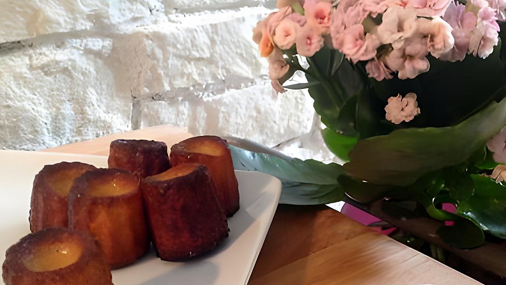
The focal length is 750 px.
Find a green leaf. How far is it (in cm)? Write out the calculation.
Pixel: (295, 176)
Edges: (231, 154), (344, 195)
Apparent size = sqrt((344 - 231)^2 + (195 - 154)^2) = 120 px
Actual size ≈ 8.5 cm
Distance = focal length * actual size / apparent size = 750 * 8.5 / 120 = 53.1 cm
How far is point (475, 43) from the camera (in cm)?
42.8
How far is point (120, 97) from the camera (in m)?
0.75
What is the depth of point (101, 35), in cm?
70.3
